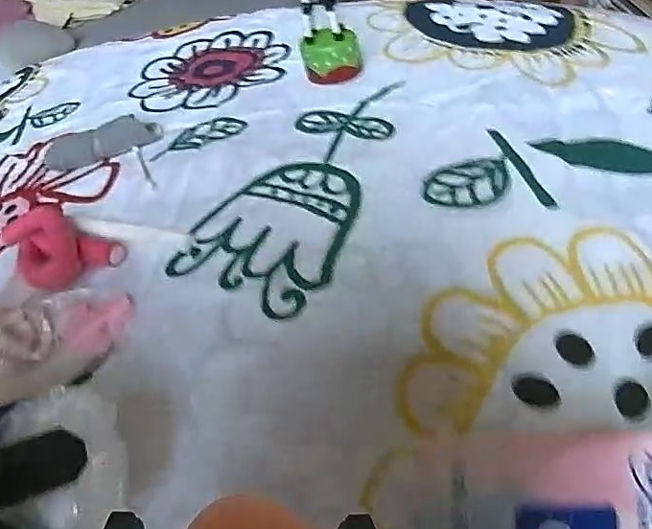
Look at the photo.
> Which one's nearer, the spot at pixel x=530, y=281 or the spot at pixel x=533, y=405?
the spot at pixel x=533, y=405
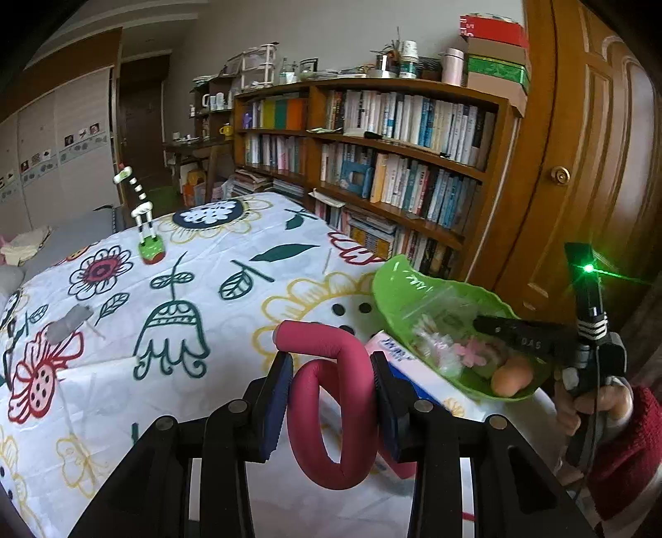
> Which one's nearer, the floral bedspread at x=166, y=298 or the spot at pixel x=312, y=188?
the floral bedspread at x=166, y=298
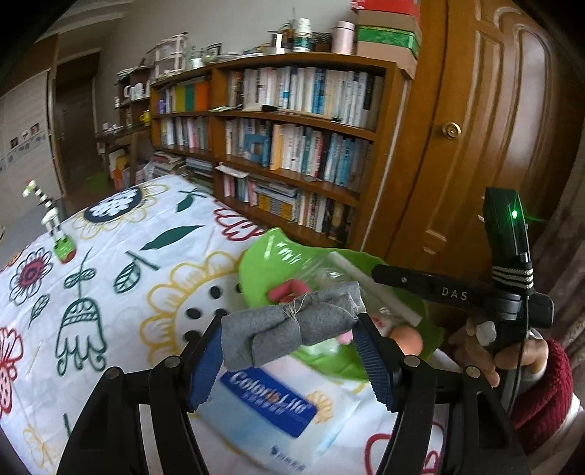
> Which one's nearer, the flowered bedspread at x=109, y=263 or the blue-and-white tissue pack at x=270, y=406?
the blue-and-white tissue pack
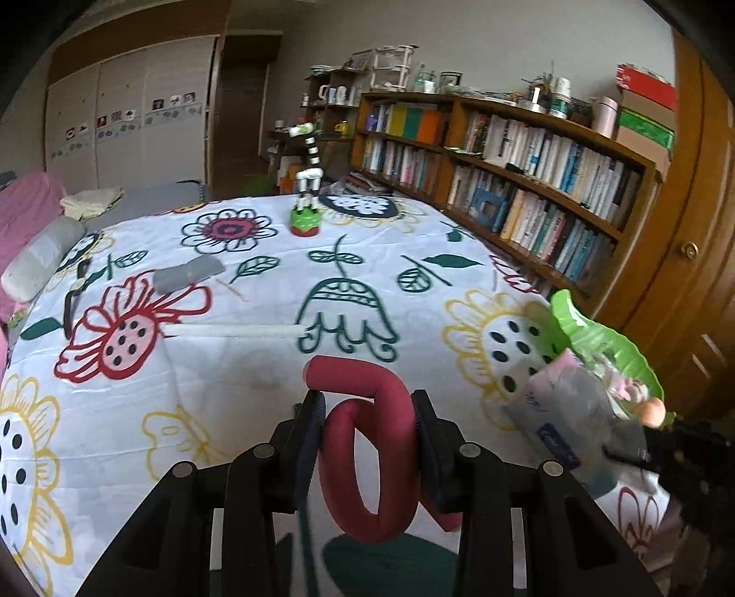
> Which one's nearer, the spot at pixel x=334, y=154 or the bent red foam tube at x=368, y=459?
the bent red foam tube at x=368, y=459
